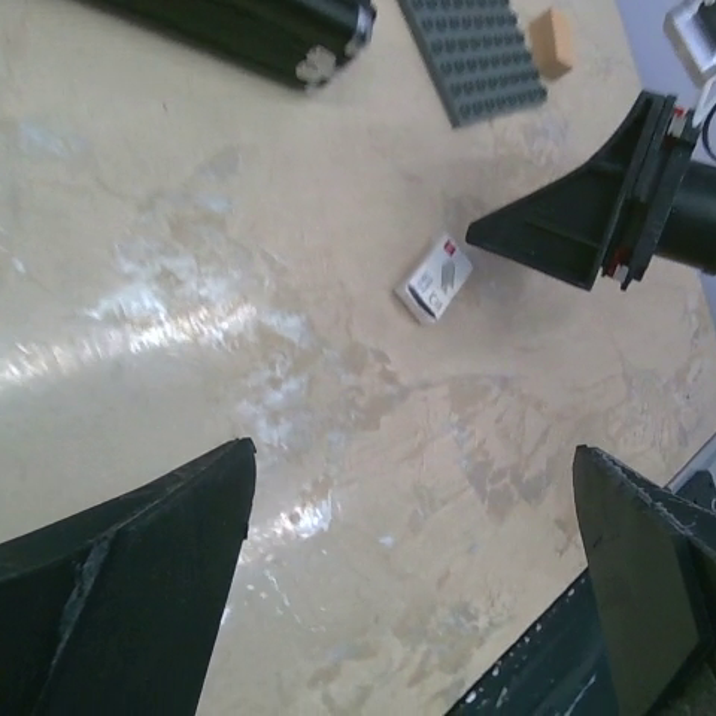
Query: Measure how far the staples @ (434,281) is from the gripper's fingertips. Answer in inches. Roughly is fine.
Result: 9
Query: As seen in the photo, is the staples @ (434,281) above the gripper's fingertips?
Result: yes
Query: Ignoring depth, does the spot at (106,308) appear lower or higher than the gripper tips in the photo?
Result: higher
